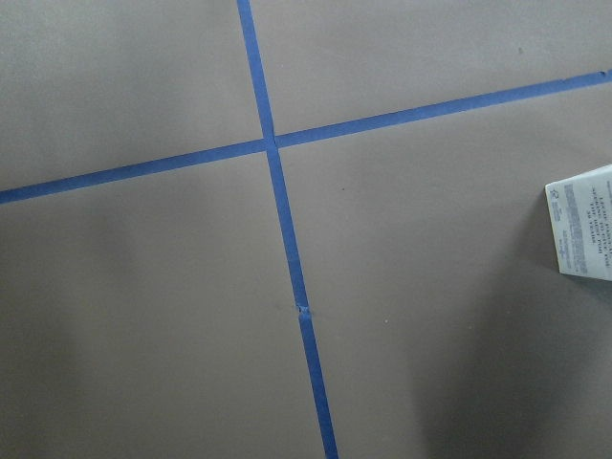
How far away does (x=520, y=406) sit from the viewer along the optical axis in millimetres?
344

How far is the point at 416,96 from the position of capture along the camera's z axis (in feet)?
1.138

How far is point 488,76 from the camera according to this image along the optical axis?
0.346 m

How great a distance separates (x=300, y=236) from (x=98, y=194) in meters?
0.163

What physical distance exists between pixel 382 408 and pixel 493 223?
0.168 metres

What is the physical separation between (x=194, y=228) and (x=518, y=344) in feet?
0.879

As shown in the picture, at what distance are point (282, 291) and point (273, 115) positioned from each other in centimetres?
13.8

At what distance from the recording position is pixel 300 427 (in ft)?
1.137

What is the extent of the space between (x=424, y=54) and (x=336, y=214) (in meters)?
0.142

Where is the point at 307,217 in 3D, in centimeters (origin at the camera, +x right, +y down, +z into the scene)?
(0.1, -1.1, 34.8)

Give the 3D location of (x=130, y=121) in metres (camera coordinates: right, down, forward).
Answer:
(-0.139, -0.087, 0.350)

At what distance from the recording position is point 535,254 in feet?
1.130

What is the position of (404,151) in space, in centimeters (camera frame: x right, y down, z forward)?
(7.6, -6.3, 34.7)

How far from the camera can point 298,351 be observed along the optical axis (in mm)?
347

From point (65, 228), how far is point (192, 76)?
6.15 inches

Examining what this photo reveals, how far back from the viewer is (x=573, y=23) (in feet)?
1.130

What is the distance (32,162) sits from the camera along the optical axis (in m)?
0.351

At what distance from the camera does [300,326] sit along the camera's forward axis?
1.139ft
